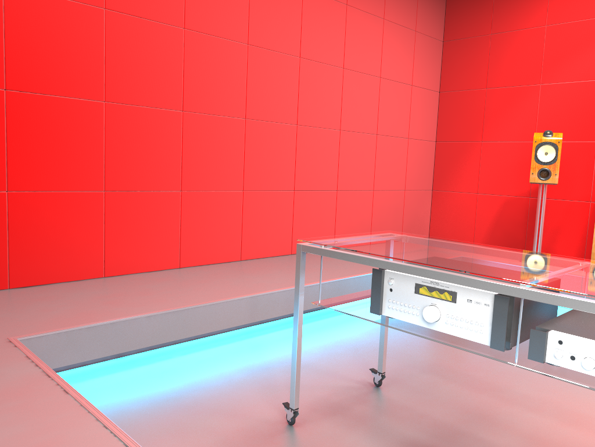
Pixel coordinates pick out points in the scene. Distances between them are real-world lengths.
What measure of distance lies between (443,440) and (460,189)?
3669 mm

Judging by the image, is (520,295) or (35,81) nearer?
(520,295)

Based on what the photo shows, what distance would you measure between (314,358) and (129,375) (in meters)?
0.87

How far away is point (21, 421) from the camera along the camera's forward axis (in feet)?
4.42

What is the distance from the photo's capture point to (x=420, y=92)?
502 centimetres

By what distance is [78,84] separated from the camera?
2.77 meters

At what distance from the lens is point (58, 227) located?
2.78 meters

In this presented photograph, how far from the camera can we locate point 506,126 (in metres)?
4.78

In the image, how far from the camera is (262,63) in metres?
3.63

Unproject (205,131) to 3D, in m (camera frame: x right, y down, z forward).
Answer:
(-0.60, -0.60, 3.36)

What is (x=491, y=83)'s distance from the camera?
4869 mm

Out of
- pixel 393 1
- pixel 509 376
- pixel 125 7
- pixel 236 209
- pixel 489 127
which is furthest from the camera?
pixel 489 127

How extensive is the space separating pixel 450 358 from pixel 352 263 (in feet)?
4.10

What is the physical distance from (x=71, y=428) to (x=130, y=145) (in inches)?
78.5

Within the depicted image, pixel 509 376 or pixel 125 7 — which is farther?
pixel 125 7

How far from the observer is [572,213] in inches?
174

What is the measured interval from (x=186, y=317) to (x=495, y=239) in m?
3.45

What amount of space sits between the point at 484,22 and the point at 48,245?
14.0ft

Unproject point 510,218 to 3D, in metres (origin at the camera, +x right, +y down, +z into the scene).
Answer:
(1.98, -0.05, 4.80)

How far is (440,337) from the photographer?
1.46 metres

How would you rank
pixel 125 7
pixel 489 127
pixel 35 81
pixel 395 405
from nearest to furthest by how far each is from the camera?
pixel 395 405 → pixel 35 81 → pixel 125 7 → pixel 489 127

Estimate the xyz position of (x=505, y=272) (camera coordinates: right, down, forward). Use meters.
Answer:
(0.55, 0.13, 1.35)

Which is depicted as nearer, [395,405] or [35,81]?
[395,405]
